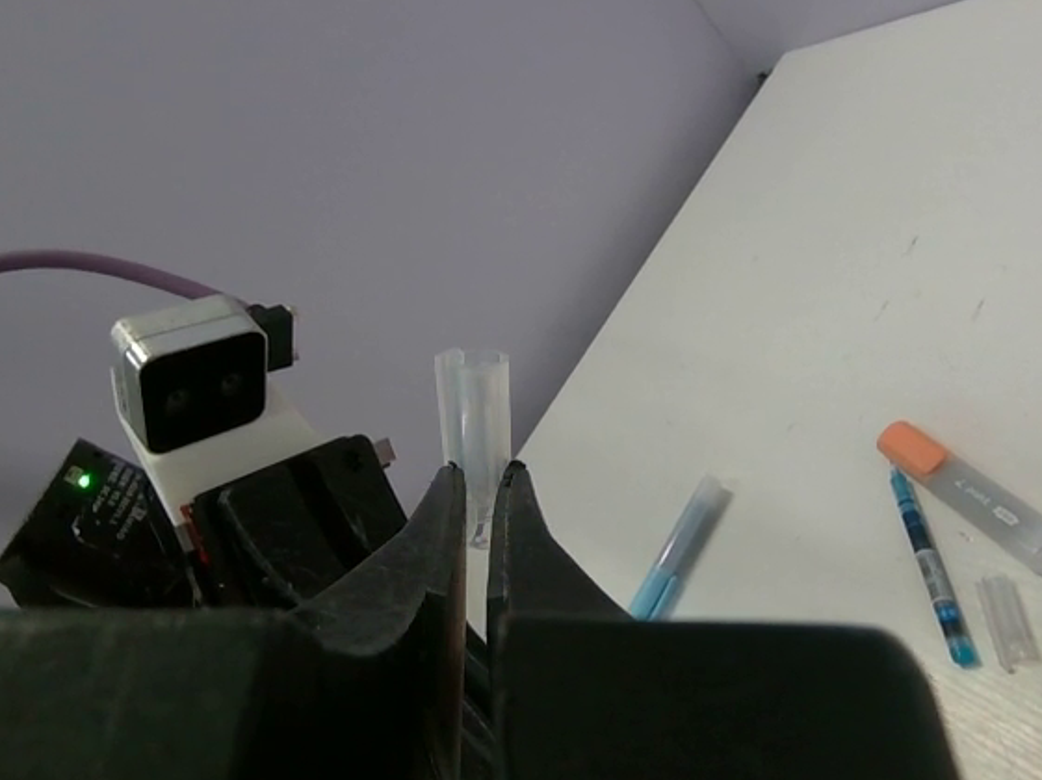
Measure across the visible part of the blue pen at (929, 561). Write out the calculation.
Actual size ≈ 11.6 cm
Edge pixels: (896, 469), (968, 668)
Size in the image = √((968 - 896)² + (668 - 469)²) = 212 px
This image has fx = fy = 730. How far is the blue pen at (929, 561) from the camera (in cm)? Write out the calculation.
Distance = focal length × actual size / size in the image = 730 × 11.6 / 212 = 39.9 cm
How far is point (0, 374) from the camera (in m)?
0.577
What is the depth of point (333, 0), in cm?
64.3
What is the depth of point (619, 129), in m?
0.794
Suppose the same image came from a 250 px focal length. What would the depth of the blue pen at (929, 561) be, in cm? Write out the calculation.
Distance = focal length × actual size / size in the image = 250 × 11.6 / 212 = 13.7 cm
